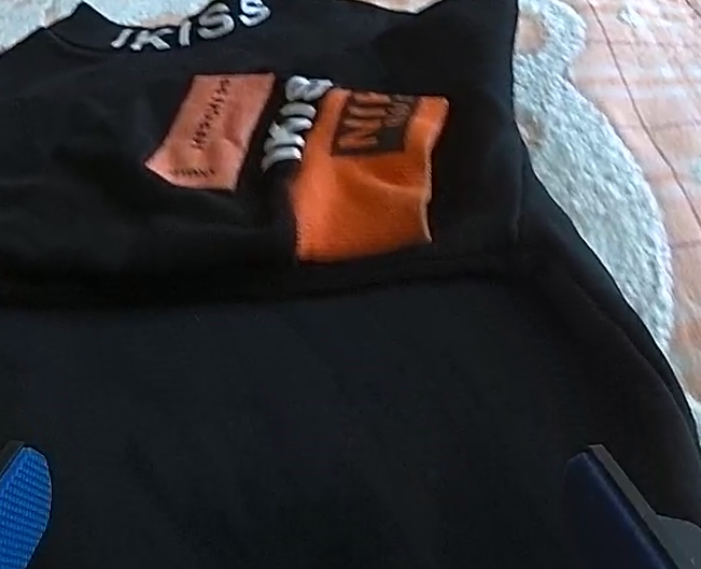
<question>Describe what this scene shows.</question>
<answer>A dark garment with patches and raised pale lettering is spread out over a patterned fabric surface. The surface beneath it has pinkish and pale grey areas. The tips of two gripper fingers show at the lower left and lower right edges.</answer>
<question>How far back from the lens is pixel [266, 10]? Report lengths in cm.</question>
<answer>35.7 cm</answer>
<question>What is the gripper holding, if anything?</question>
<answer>Nothing visible between its fingers.</answer>
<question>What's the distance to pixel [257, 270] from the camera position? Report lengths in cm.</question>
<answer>23.0 cm</answer>
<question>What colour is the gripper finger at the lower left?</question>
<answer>The gripper finger at the lower left is blue.</answer>
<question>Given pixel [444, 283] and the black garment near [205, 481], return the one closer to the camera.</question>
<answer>the black garment near [205, 481]</answer>
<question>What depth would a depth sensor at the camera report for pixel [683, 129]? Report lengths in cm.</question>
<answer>28.2 cm</answer>
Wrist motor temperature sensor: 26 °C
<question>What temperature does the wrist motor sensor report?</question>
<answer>The wrist motor sensor reports 26 °C.</answer>
